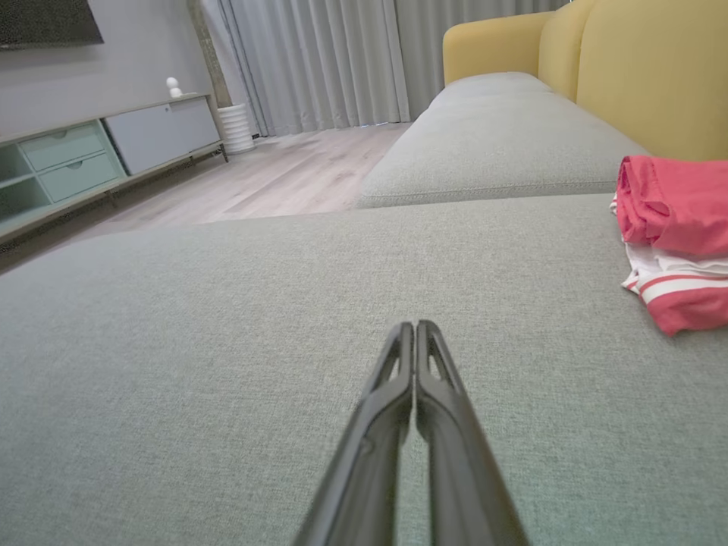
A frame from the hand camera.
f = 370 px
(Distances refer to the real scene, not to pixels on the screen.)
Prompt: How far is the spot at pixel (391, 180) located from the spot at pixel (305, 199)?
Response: about 129.6 centimeters

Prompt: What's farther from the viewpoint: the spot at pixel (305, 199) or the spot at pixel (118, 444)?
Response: the spot at pixel (305, 199)

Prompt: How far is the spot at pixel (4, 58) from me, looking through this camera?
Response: about 204.9 centimeters

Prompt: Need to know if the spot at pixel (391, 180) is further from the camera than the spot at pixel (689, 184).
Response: yep

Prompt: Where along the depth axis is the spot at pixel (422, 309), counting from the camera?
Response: about 25.0 centimeters

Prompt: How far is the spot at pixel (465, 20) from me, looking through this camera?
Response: about 311.7 centimeters

